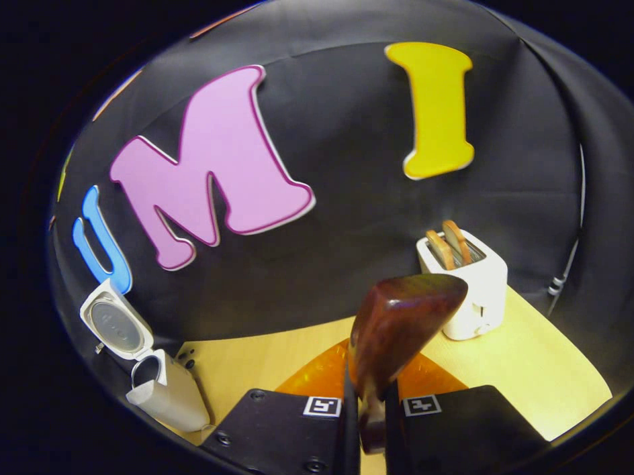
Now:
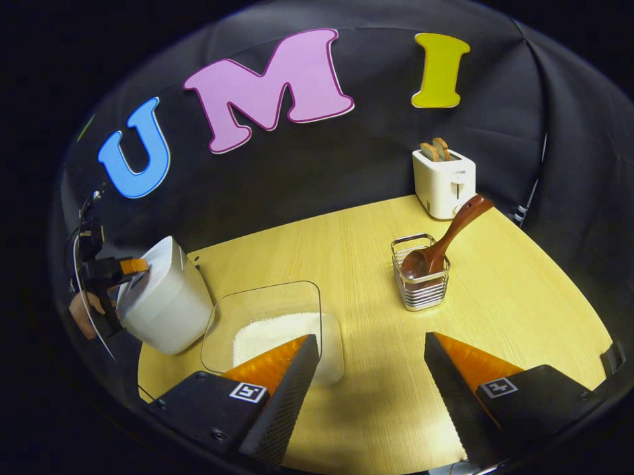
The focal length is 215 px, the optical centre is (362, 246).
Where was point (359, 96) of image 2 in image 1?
[322, 179]
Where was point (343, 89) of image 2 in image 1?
[291, 173]
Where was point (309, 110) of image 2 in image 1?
[251, 214]
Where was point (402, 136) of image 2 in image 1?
[400, 223]
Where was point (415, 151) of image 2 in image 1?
[420, 244]
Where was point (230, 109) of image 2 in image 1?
[160, 214]
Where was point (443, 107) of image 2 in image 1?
[452, 170]
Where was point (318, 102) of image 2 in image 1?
[260, 199]
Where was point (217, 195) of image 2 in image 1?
[188, 307]
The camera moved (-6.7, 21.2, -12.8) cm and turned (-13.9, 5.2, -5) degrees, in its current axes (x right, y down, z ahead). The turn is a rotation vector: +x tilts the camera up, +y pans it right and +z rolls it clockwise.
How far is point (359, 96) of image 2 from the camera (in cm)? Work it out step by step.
Match in image 1: (322, 179)
Lens distortion: too large to triangulate
Estimated depth ~ 39.5 cm
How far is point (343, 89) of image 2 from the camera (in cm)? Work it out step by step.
Match in image 1: (291, 173)
Lens distortion: too large to triangulate
Estimated depth ~ 36.6 cm
